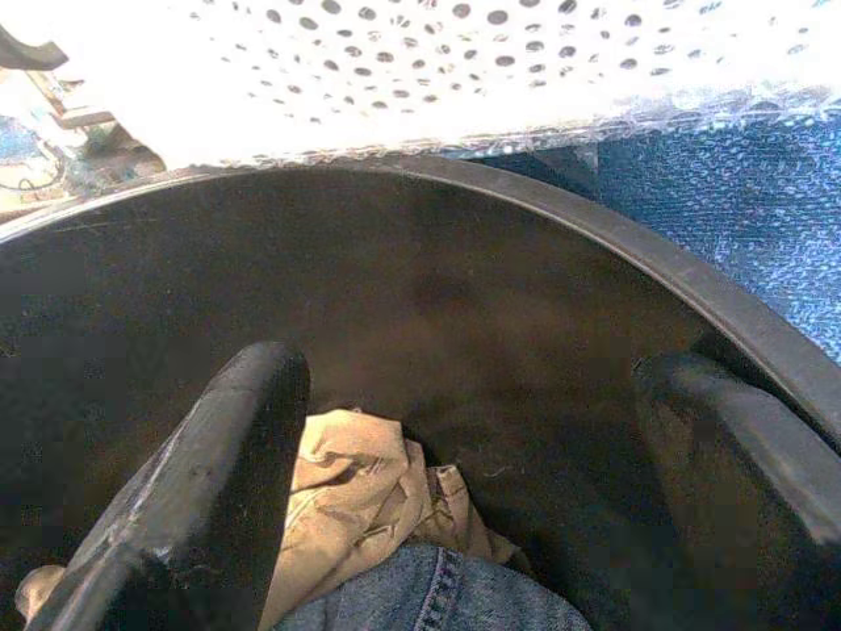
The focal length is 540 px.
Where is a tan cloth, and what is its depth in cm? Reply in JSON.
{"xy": [365, 496], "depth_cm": 22.8}
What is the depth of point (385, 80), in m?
0.140
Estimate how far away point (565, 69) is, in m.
0.127
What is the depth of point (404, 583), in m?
0.215
